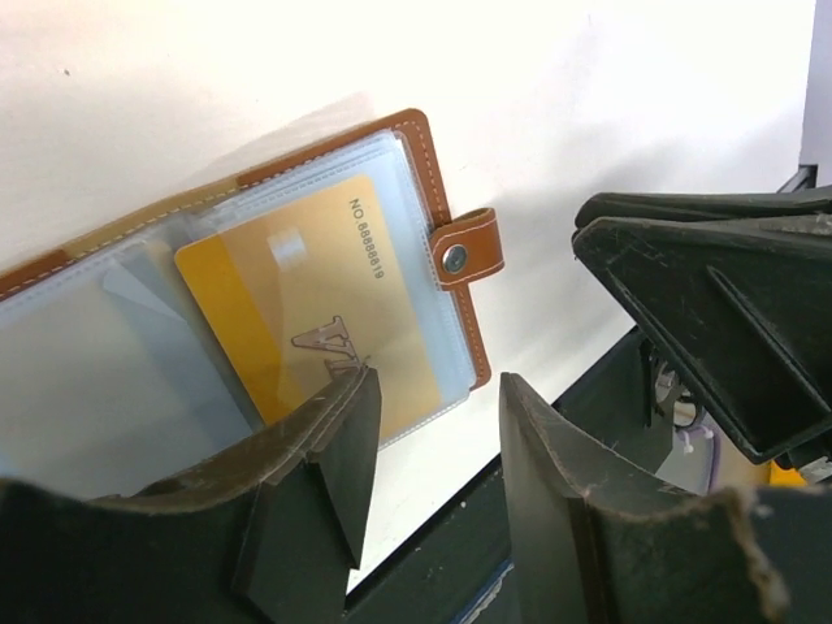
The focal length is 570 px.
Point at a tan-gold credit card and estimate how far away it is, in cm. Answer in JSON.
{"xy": [295, 285], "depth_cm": 15.9}
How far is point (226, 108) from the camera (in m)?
0.148
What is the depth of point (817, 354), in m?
0.153
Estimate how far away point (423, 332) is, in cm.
19.4
